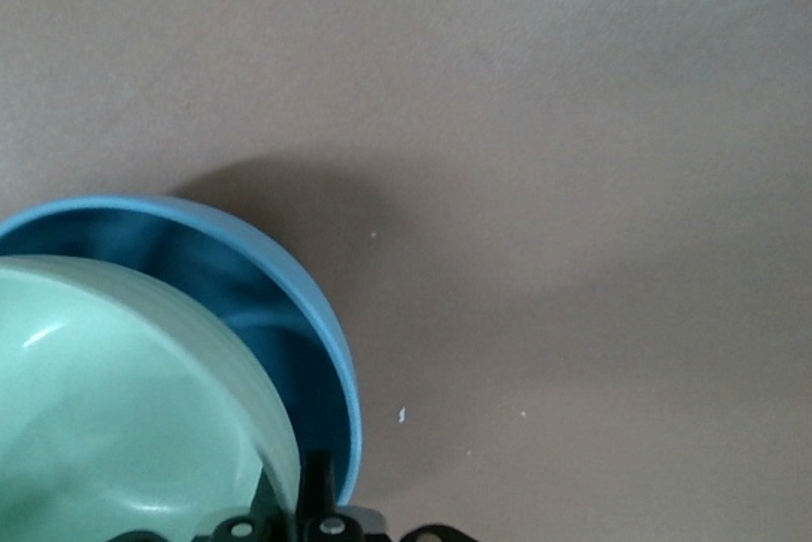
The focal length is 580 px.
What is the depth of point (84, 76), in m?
0.198
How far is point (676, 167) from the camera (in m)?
0.186
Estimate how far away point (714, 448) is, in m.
0.214
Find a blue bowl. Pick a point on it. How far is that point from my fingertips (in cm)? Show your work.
Where the fingertips would meet: at (300, 481), depth ~ 16.4 cm
Blue bowl: at (261, 315), depth ~ 19.5 cm
Forward = object depth - fingertip depth = 19.5 - 16.4 = 3.1 cm
Right of the fingertips ~ -1.5 cm
Down from the fingertips ~ -4.5 cm
Distance = sqrt(forward**2 + right**2 + down**2) = sqrt(3.1**2 + (-1.5)**2 + (-4.5)**2) = 5.7 cm
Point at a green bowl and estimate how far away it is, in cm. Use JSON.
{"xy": [52, 420], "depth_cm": 17.3}
